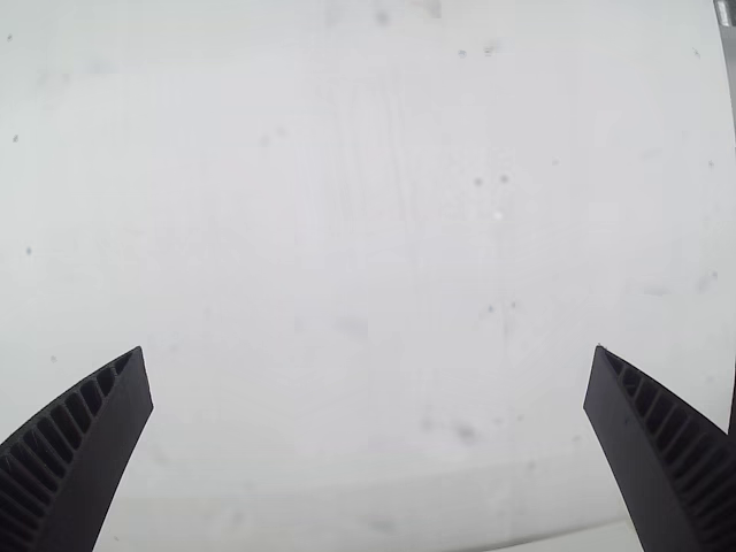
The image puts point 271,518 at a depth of 34.1 inches.
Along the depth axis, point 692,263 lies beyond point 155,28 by 4.1 inches.
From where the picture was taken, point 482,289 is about 30.8 inches away.
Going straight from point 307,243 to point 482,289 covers 8.7 inches.
